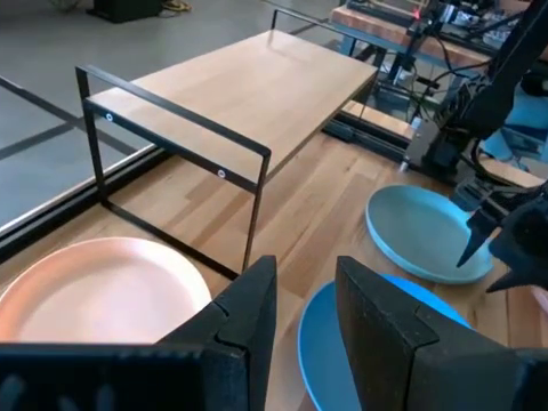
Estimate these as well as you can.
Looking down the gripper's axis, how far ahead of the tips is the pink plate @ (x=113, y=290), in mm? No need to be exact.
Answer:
225
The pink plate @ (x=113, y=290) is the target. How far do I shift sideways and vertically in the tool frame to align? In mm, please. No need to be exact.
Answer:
177 to the left, 150 down
